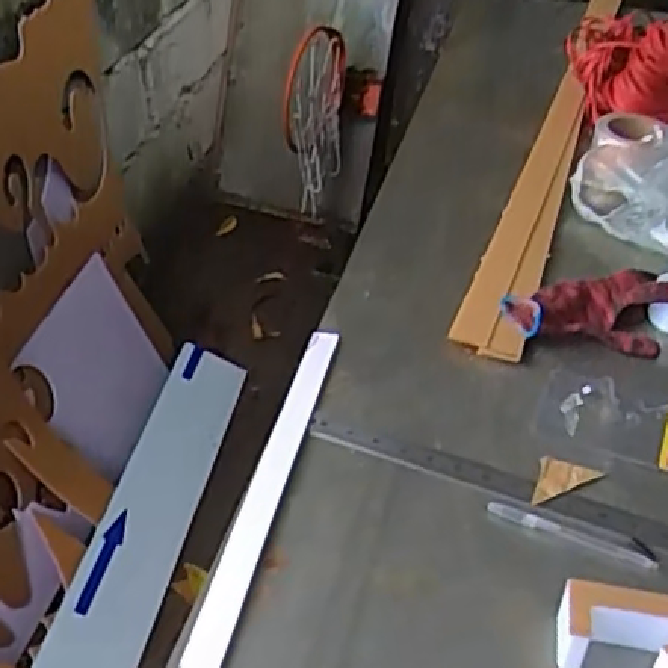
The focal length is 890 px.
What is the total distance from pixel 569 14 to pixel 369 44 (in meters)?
0.776

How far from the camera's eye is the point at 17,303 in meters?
1.538

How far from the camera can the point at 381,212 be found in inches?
44.74

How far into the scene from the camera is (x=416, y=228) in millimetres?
1077

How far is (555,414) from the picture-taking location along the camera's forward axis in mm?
818

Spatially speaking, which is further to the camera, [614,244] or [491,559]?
[614,244]

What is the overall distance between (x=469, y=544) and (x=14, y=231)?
1100 mm

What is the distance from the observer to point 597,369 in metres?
0.880

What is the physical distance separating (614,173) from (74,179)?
103.4cm

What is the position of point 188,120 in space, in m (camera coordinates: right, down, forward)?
(-0.370, -0.543, 2.277)

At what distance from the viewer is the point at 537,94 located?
5.428 ft

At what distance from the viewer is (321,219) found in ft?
8.171

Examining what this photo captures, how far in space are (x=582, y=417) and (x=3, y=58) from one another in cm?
110.5

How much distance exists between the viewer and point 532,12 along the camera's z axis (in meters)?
1.724

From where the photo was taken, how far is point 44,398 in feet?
5.136

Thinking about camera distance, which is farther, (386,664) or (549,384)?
(549,384)

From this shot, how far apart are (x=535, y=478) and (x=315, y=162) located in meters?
1.614

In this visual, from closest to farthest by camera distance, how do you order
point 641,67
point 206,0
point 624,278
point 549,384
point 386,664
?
point 386,664 → point 549,384 → point 624,278 → point 641,67 → point 206,0

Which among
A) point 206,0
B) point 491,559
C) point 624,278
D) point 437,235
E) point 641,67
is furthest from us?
point 206,0

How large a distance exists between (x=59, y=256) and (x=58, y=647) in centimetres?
69.9

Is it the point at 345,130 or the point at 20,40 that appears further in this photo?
the point at 345,130

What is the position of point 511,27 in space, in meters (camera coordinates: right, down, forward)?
(0.343, -0.590, 1.719)

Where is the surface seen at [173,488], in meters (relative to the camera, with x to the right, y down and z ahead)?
(-0.301, 0.290, 1.670)
